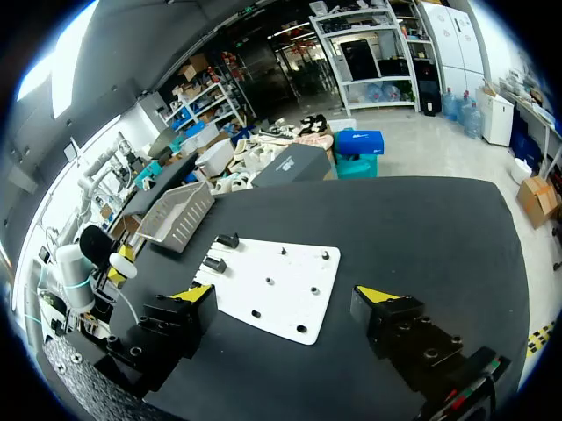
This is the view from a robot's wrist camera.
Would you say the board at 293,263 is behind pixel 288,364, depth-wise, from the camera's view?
yes
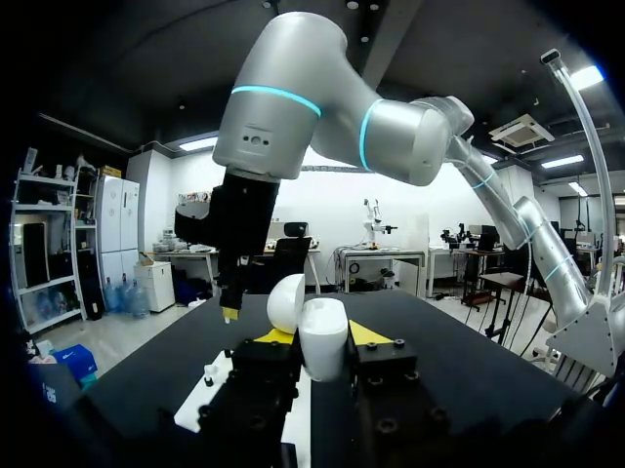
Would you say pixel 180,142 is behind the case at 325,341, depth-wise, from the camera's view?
yes
